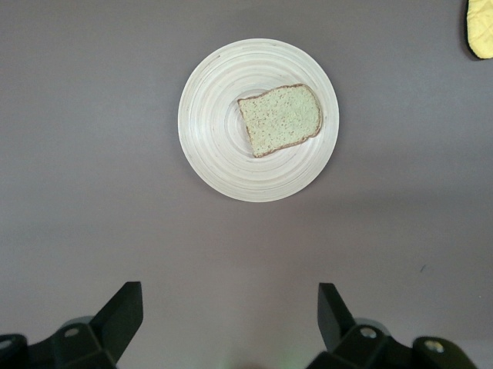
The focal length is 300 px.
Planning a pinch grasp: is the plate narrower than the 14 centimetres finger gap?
No.
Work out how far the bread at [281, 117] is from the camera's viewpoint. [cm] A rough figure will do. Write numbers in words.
Fifty-seven centimetres.
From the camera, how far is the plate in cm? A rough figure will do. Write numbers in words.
Fifty-six centimetres.
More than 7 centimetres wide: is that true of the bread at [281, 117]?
Yes.
